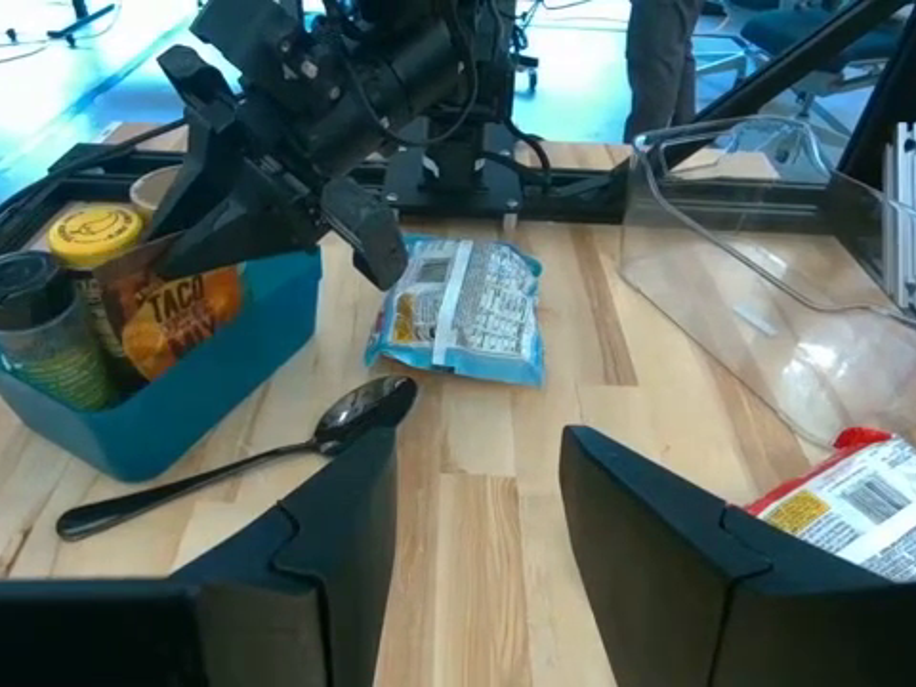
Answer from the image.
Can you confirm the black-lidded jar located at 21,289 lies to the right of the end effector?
nope

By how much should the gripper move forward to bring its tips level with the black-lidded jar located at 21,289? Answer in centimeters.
about 19.7 cm

